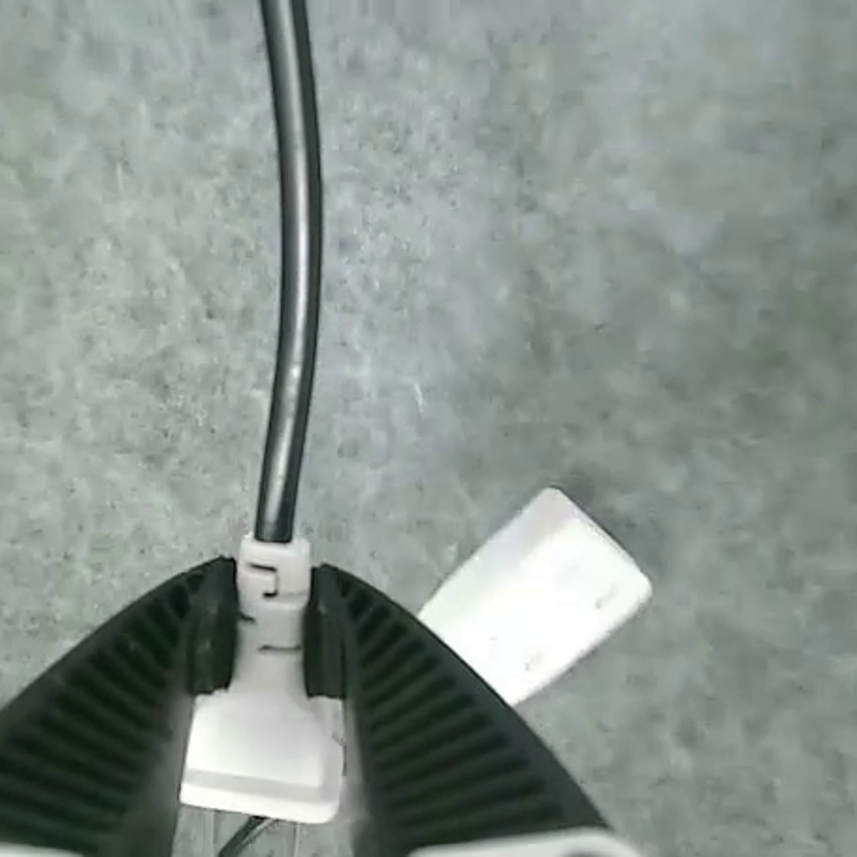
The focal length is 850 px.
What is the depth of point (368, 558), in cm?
20.8
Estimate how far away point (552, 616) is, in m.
0.193
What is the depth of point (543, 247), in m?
0.186
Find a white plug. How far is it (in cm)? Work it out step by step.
Position in the image: (549, 588)
Opposite edges: (484, 546), (588, 650)
Span in the image = sqrt((588 - 484)^2 + (650 - 546)^2) = 147 px
True span ≈ 3.3 cm
Depth = focal length * true span / span in the image = 850 * 3.3 / 147 = 19.1 cm
